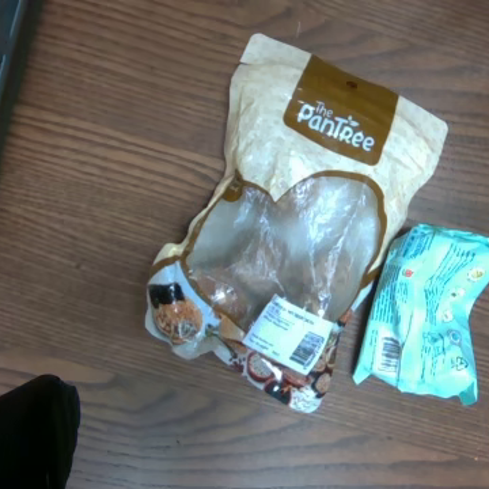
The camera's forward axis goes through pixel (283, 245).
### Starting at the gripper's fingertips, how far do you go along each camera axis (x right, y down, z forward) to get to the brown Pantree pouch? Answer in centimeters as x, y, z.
[-1.4, -0.9, 18.1]

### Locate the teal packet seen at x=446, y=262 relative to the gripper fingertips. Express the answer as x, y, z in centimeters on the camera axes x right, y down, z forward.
[10.7, -2.3, 19.1]

